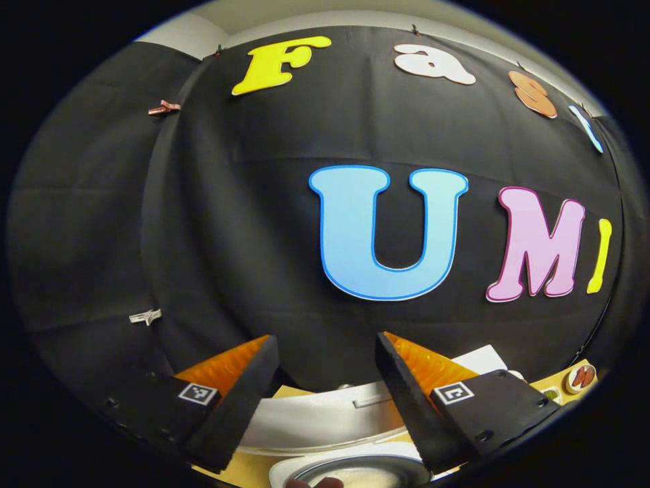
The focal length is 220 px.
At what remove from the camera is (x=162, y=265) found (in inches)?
19.41

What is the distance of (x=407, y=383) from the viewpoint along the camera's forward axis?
0.264 ft

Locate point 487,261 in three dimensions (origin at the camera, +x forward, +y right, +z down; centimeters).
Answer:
(37.5, 35.6, 4.2)

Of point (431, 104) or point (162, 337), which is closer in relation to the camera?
point (431, 104)

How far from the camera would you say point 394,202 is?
1.347 feet

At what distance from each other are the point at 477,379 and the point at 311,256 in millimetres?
406

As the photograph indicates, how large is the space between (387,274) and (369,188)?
201mm

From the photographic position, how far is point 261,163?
45.2 centimetres

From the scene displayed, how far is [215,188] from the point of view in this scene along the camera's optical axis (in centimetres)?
46.6

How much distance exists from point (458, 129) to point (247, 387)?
584 millimetres

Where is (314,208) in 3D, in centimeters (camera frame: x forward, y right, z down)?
(44.3, -2.2, -8.4)

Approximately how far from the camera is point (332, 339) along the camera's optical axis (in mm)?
455

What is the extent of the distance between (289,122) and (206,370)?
0.529 m

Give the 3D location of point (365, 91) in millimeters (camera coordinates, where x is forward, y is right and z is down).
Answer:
(389, 97, -415)

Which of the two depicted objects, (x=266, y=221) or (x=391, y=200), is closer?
(x=391, y=200)

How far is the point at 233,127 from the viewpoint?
0.452 metres

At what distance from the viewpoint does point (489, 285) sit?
14.85 inches

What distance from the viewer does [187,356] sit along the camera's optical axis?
1.708 feet

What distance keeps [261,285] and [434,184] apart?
45.3cm

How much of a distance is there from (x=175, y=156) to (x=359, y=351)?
0.779 m
